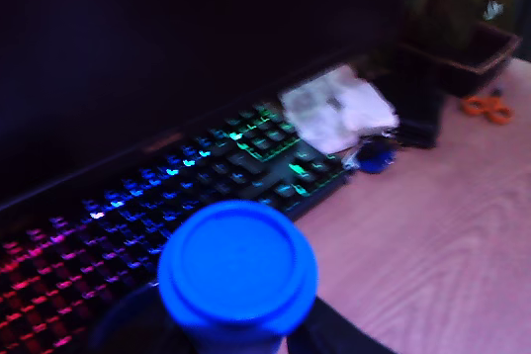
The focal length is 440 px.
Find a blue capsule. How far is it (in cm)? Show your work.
Location: (236, 283)
Edges: (181, 225), (289, 333)
Size in the image = sqrt((289 - 181)^2 + (333 - 225)^2) = 153 px
Real size: about 3.4 cm
Distance = focal length * real size / size in the image = 440 * 3.4 / 153 = 9.8 cm
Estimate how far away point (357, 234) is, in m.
0.40
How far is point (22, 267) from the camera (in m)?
0.33
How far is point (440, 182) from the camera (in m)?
0.44
